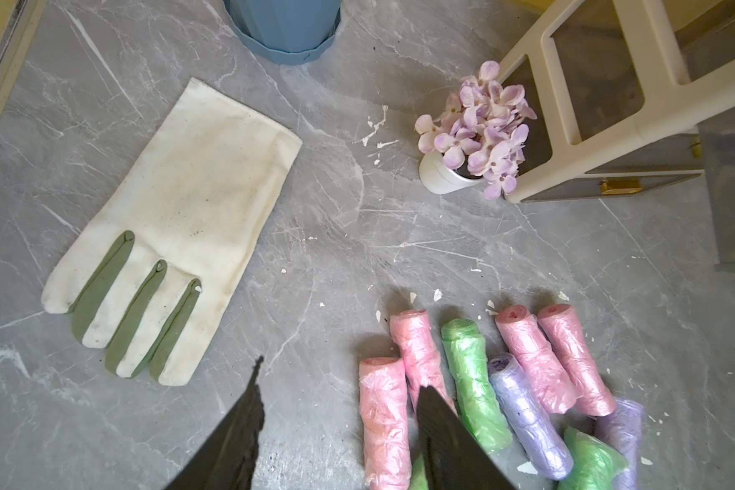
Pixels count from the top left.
An arrow drawn on the photo from the pink roll located at 555,390 to the glove located at 148,272 points which way horizontally, left or right?
Answer: left
In a mirror-image copy of the picture, is the purple roll located at 527,416 farther left than the glove located at 148,272?
Answer: yes
